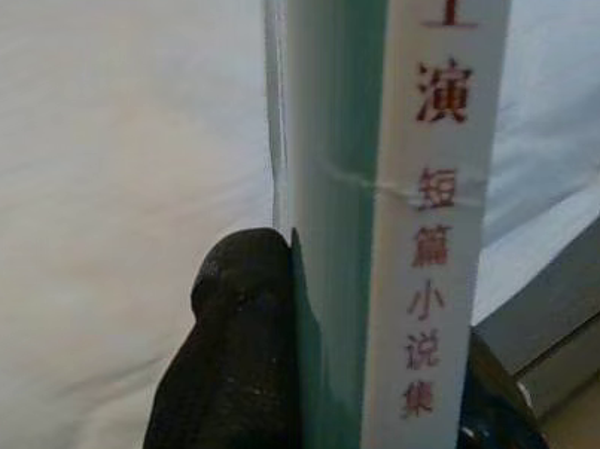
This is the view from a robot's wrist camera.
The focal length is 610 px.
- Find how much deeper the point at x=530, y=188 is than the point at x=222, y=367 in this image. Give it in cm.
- 37.0 cm
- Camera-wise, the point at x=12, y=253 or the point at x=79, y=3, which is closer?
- The point at x=12, y=253
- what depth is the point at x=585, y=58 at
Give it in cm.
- 46.3 cm
